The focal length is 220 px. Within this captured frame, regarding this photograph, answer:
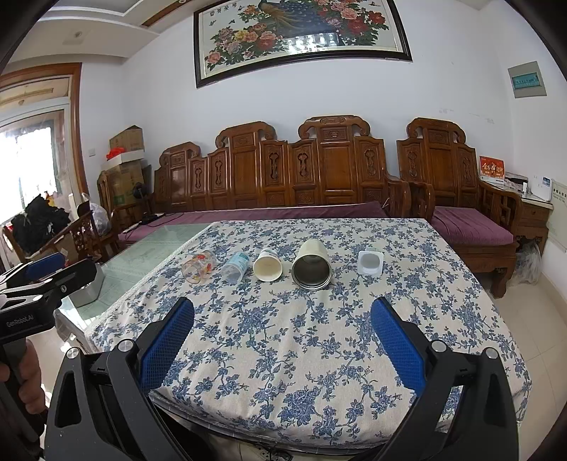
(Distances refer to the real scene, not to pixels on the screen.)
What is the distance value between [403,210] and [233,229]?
2.567 ft

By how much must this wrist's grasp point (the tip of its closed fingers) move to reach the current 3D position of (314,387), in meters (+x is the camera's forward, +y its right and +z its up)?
(0.137, 0.047, -0.183)

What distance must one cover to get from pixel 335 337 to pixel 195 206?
5.830ft

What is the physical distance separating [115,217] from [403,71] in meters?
2.652

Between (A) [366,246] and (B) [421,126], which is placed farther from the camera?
(B) [421,126]

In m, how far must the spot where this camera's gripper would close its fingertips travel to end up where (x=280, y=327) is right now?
0.297

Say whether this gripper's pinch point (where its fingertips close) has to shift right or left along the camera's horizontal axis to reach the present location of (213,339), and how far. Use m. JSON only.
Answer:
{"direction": "left", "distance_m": 0.134}

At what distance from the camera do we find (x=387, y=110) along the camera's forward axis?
1255mm

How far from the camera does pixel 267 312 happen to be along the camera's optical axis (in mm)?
438

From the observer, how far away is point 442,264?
19.37 inches

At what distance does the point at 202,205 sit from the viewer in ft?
5.926

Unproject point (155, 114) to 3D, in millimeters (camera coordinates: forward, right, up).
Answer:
(1719, -1324, 1306)

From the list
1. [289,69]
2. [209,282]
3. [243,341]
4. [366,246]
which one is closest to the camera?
[243,341]

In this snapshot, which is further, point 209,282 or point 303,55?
point 303,55

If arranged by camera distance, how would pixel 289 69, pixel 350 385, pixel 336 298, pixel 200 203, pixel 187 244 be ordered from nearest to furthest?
pixel 350 385 → pixel 336 298 → pixel 187 244 → pixel 289 69 → pixel 200 203

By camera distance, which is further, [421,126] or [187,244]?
[421,126]

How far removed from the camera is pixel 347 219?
0.881 m

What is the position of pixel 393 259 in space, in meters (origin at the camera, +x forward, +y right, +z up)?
(0.558, 0.314, -0.058)

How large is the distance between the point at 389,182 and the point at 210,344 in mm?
1229

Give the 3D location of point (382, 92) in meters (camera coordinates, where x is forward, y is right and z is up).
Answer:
(1.209, 0.738, 1.073)

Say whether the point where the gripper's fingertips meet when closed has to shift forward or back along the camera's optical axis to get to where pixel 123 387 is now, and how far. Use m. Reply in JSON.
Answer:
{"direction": "back", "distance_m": 0.085}

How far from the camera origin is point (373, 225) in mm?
796

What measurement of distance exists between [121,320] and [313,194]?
54.27 inches

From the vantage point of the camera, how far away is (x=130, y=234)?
142.6 centimetres

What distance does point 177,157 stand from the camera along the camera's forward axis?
1794 millimetres

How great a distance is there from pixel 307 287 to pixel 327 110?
1.410 metres

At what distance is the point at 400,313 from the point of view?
1.227 ft
